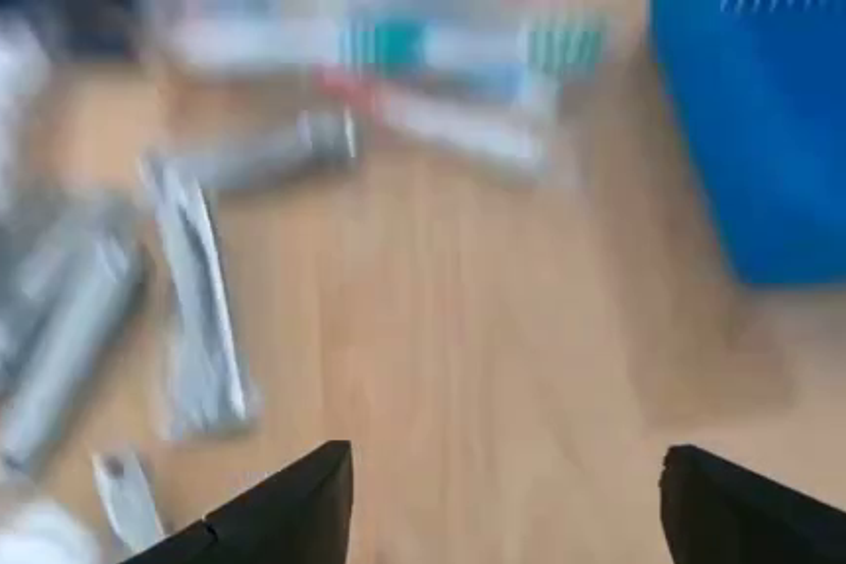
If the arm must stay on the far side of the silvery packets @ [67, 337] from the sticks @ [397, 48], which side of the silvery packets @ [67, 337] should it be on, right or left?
left

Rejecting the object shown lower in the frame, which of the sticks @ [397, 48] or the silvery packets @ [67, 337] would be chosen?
the sticks

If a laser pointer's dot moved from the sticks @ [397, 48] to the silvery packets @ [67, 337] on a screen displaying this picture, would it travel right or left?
left

